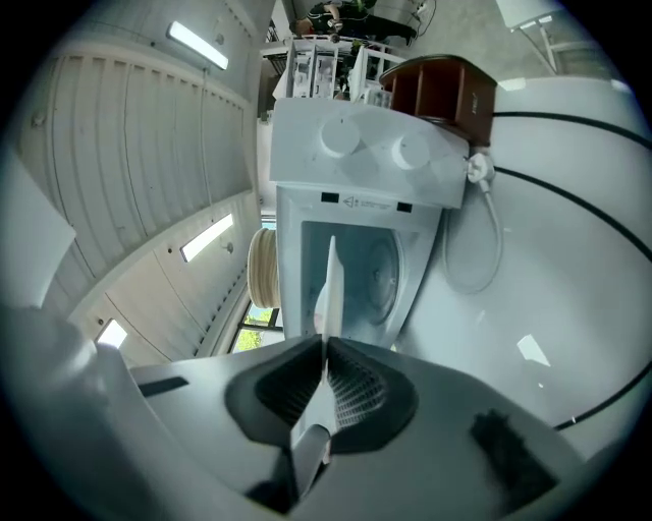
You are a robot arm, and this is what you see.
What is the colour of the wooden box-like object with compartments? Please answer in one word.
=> Brown
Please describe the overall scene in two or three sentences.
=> A gripper with dark, textured pads holds a thin white object in front of an open, microwave-like appliance with two round dials. The appliance rests on a glossy white surface, with a plug and cable beside it. The surrounding room has pale ribbed surfaces, bright strip lights and a window, and part of a person is visible at the edge of the view.
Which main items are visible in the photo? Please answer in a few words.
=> Gripper, thin white object, microwave-like appliance, plug, compartmented box, lights
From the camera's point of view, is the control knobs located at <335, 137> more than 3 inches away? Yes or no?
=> Yes.
